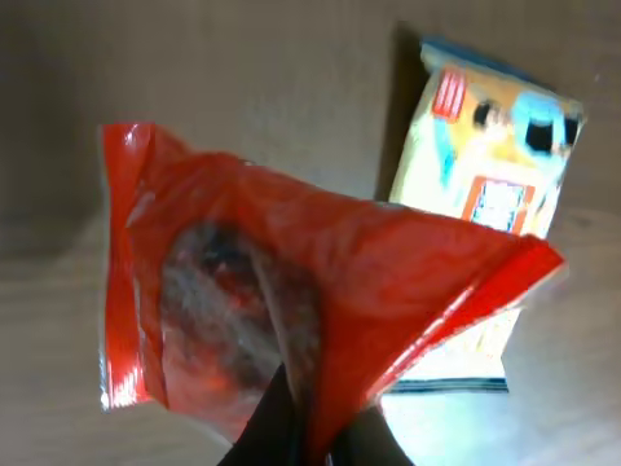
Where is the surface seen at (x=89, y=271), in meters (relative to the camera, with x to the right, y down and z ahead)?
(-0.117, 0.020, 0.223)

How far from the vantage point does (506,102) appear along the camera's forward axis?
0.829ft

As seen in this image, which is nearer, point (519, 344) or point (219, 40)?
point (219, 40)

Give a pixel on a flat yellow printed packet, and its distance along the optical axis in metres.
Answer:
[484,206], 0.269 metres

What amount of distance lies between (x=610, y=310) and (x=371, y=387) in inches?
16.25

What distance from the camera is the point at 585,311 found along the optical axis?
0.372 metres

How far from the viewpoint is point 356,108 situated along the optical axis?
256 mm

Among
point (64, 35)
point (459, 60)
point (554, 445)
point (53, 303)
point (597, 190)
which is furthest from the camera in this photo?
point (554, 445)

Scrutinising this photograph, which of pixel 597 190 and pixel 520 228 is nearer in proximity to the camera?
pixel 520 228

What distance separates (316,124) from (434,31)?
0.100m

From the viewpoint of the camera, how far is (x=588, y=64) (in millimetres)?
314

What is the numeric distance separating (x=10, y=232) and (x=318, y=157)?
0.166m

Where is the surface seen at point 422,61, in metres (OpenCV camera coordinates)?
(0.071, -0.109, 0.265)

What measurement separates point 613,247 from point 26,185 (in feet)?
1.453

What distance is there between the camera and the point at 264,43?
0.230 metres

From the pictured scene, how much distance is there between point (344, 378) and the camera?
0.248 ft

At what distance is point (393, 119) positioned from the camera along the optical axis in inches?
10.51

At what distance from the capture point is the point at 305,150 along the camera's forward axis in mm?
251

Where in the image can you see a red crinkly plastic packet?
(282, 291)
